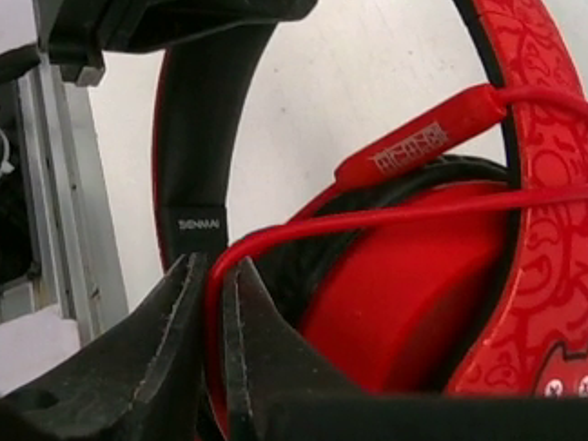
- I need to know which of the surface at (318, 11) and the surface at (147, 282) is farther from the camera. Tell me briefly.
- Probably the surface at (318, 11).
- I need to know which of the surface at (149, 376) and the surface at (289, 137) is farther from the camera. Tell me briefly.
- Probably the surface at (289, 137).
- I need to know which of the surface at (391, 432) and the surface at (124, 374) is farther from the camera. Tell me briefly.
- Probably the surface at (124, 374).
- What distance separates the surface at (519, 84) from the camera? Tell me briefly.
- Maybe 15cm.
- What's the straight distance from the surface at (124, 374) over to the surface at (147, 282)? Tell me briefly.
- ~4cm
